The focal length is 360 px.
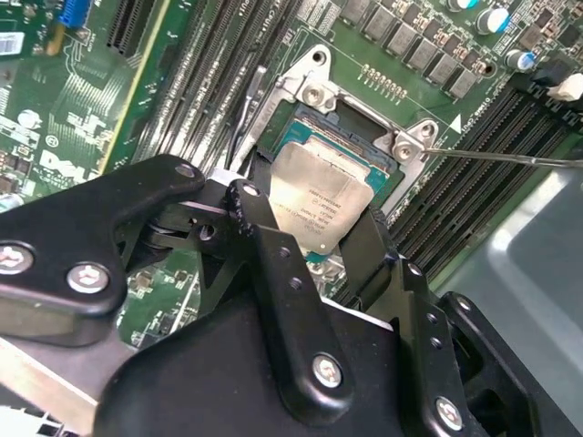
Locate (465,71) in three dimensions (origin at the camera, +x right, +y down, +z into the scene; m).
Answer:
(0.071, -0.058, 0.144)

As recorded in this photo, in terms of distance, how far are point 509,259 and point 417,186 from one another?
57 mm

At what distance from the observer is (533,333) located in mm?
144

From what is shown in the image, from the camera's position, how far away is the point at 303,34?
14.0 centimetres

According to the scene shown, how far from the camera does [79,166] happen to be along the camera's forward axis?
0.164 metres

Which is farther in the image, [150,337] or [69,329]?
[150,337]

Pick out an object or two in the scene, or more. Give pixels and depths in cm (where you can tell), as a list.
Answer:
- open socket [355, 123]: 15.5 cm
- cpu [319, 205]: 15.1 cm
- thin wire lever [510, 157]

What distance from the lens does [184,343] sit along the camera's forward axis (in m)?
0.063

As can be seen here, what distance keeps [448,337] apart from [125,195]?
89 mm

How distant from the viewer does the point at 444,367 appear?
8.1 cm

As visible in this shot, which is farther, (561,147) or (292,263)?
(561,147)

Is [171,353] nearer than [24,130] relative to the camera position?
Yes

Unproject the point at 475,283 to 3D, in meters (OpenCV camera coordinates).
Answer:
(0.093, 0.034, 0.180)

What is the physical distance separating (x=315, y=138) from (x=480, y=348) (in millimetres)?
92

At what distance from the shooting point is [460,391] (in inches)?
3.01

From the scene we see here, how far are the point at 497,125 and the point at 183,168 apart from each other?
0.135m

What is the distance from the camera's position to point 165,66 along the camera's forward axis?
13.7 centimetres

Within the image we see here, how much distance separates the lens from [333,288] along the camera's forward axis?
197mm
